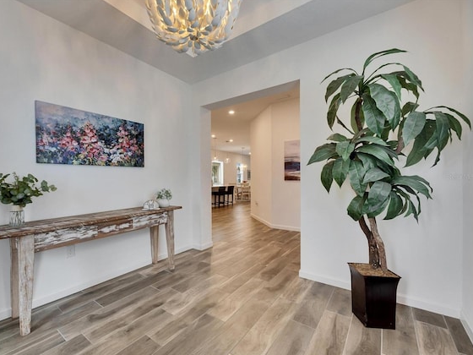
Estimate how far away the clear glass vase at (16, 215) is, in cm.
186.2
